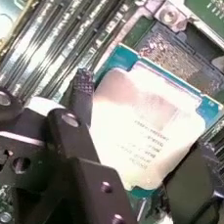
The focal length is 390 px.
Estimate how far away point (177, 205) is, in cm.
14.2
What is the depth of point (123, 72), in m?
0.134
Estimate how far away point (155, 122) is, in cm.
14.2
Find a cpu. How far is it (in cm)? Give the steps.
Position in the image: (143, 124)
Opposite edges: (92, 93), (186, 153)
Size in pixels = sqrt((186 - 92)^2 + (153 - 93)^2) = 112 px
True size ≈ 4.2 cm
Depth = focal length * true size / size in pixels = 390 * 4.2 / 112 = 14.6 cm
